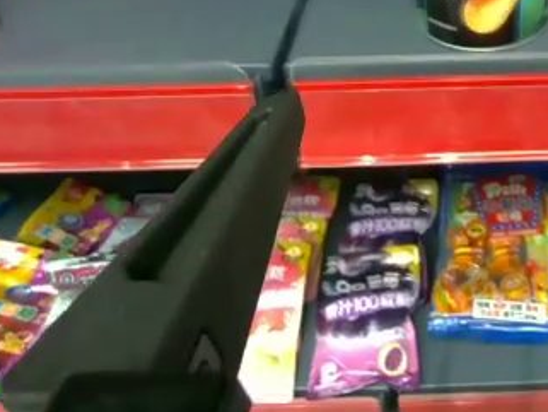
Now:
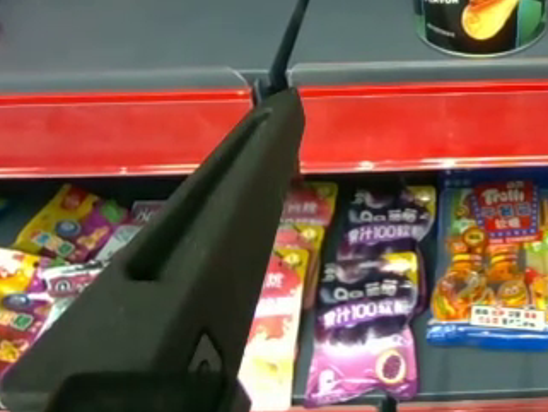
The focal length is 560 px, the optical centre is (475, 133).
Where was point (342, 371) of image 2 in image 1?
[344, 364]
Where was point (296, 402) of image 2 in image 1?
[298, 394]
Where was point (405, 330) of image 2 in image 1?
[406, 323]
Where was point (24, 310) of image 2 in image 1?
[28, 302]
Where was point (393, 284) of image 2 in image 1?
[395, 277]
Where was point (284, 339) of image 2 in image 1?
[286, 331]
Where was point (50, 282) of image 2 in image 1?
[54, 275]
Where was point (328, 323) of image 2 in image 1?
[330, 316]
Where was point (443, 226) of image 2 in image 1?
[444, 219]
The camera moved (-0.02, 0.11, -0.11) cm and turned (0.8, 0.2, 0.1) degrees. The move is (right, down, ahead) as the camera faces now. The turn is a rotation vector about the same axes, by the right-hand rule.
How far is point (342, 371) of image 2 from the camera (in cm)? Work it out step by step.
In image 1: (344, 364)
Lens distortion: small
Without the rotation = (344, 364) rotated by (-0.8, -0.2, -0.1) degrees = (342, 374)
Disparity in y = 374 - 371 = 3 px, too small to triangulate
Estimated depth ≈ 53.4 cm
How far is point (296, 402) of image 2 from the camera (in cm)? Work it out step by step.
In image 1: (298, 394)
Lens distortion: small
Without the rotation = (298, 394) rotated by (-0.8, -0.2, -0.1) degrees = (295, 404)
Disparity in y = 404 - 402 = 2 px, too small to triangulate
Estimated depth ≈ 52.2 cm
